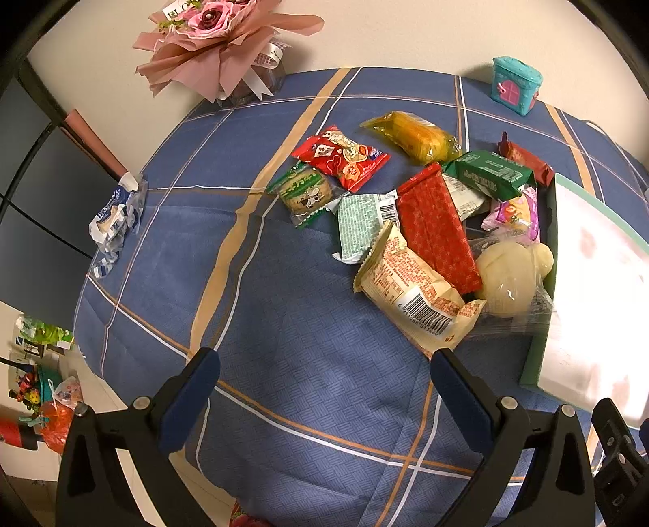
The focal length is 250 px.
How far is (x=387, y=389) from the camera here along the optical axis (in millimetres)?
172

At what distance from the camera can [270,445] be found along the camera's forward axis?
0.567 feet

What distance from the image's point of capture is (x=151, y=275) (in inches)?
11.11

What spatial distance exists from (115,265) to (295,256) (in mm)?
347

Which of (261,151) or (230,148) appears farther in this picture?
(230,148)

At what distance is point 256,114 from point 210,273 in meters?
0.32

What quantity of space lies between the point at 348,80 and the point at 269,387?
1.625 feet

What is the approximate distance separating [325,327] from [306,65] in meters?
0.55

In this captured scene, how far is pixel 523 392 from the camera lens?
5.44 inches

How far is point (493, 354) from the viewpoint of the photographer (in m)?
0.16

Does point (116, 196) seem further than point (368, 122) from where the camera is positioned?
Yes

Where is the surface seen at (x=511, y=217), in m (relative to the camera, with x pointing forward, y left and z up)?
(0.164, -0.161, 0.052)

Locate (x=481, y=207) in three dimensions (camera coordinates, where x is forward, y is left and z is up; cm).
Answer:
(19.8, -15.2, 6.8)

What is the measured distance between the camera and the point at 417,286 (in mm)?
156

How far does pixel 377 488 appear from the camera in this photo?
0.14 m

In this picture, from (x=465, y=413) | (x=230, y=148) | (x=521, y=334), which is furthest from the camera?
(x=230, y=148)

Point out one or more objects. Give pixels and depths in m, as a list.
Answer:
- yellow cake [413,135]: 0.218 m
- barcode [427,315]: 0.149 m
- long red packet [436,226]: 0.185 m
- little green biscuit pack [306,192]: 0.238 m

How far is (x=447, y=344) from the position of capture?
0.14 meters
